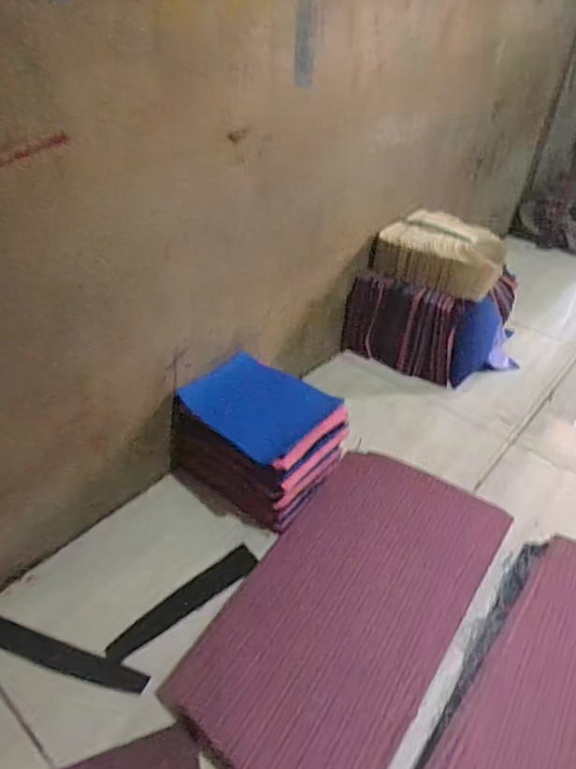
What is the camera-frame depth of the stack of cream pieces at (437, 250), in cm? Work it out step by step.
Opposite edges: (377, 233), (503, 272)
Physical size parallel to the image plane ≈ 26.3 cm
Size in pixels = sqrt((503 - 377)^2 + (272 - 233)^2) = 132 px
Focal length ≈ 540 px
Depth = focal length * physical size / size in pixels = 540 * 26.3 / 132 = 107.6 cm
